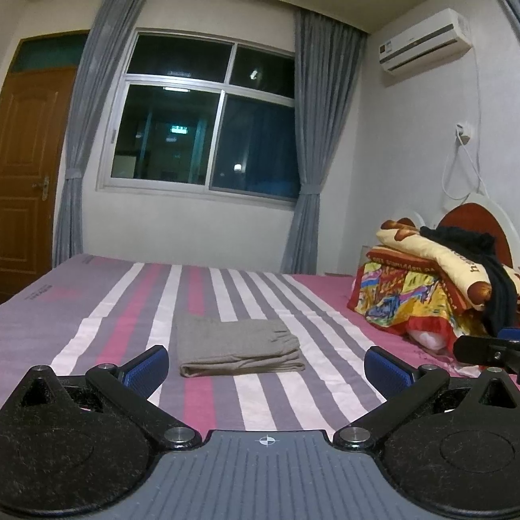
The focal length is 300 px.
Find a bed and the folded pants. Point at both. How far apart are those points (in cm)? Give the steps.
Bed: pixel (48, 304), depth ≈ 75.4 cm
Folded pants: pixel (238, 346), depth ≈ 71.5 cm
Offset in the image plane ≈ 62.9 cm
Depth offset = 75.4 - 71.5 = 3.9 cm
Distance = √(offset in the image plane² + depth offset²) = √(62.9² + 3.9²) = 63.0 cm
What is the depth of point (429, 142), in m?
1.521
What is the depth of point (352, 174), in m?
2.409
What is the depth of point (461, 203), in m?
1.306
